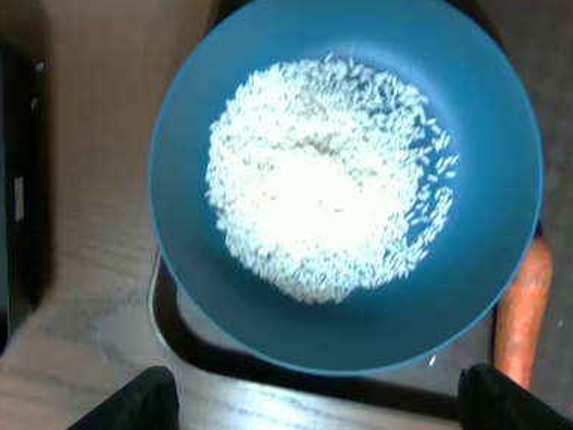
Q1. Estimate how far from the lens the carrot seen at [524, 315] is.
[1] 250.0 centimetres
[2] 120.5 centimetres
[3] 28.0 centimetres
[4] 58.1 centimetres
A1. [3] 28.0 centimetres

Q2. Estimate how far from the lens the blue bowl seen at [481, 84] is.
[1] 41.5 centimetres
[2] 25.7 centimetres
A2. [2] 25.7 centimetres

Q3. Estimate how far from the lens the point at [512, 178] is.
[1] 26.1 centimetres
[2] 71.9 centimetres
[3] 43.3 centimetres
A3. [1] 26.1 centimetres

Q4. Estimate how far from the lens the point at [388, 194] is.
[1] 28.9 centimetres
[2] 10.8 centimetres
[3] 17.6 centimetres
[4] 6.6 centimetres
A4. [1] 28.9 centimetres

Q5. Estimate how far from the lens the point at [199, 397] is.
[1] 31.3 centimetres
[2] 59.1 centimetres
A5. [1] 31.3 centimetres

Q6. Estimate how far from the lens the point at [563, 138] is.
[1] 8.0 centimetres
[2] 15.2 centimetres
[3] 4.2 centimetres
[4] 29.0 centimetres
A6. [4] 29.0 centimetres

